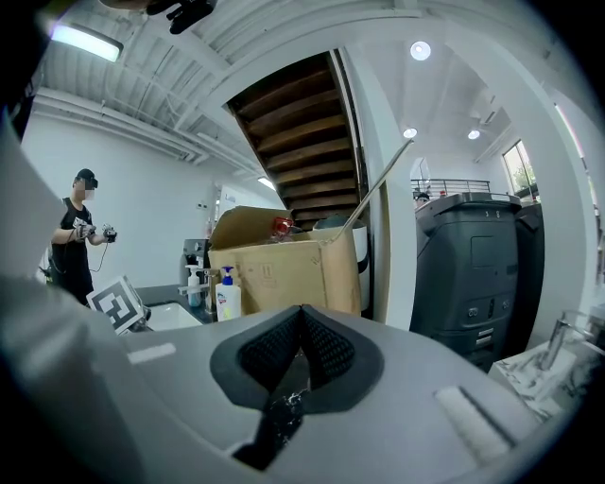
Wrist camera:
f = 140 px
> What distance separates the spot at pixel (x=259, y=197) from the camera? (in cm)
Approximately 343.7 cm.
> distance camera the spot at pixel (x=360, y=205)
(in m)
It's about 0.264 m away.
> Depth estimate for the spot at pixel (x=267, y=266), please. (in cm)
Maybe 36.3 cm.
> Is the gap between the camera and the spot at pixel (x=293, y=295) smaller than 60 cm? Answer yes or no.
Yes.
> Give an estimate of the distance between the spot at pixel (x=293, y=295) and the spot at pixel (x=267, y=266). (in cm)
I get 9.9 cm.
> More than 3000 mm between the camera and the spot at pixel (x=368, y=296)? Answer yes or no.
No.
